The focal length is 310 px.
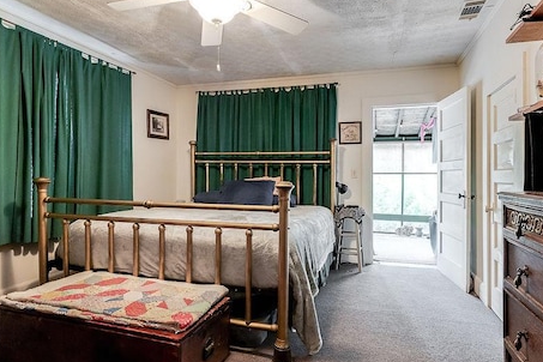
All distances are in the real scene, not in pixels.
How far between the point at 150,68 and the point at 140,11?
1.52m

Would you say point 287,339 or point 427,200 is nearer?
point 287,339

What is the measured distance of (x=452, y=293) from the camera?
117 inches

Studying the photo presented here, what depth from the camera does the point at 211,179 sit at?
4.48m

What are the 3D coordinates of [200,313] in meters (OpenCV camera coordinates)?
(-0.35, 0.66, 1.58)

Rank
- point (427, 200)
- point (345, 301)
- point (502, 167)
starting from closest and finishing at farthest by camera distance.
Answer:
point (502, 167) → point (345, 301) → point (427, 200)

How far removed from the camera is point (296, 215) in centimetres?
283

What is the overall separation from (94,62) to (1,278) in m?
2.20

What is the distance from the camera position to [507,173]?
226cm

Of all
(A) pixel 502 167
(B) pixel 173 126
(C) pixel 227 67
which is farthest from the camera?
(B) pixel 173 126

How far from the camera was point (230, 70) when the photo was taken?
13.0 feet

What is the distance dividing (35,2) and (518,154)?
374 centimetres

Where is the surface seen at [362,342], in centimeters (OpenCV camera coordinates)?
(61, 108, 208)

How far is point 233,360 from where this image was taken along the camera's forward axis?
1877 mm

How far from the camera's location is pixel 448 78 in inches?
146

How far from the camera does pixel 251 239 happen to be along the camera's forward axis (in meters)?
1.84

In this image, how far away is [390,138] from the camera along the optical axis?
23.7 ft

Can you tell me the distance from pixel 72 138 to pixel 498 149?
3.79 meters

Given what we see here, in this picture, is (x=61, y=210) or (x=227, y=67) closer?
(x=61, y=210)

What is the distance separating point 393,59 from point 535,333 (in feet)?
10.7

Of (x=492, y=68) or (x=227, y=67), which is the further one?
(x=227, y=67)

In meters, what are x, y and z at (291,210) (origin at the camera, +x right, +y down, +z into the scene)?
(0.22, 0.31, 3.27)

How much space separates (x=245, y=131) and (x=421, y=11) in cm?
250
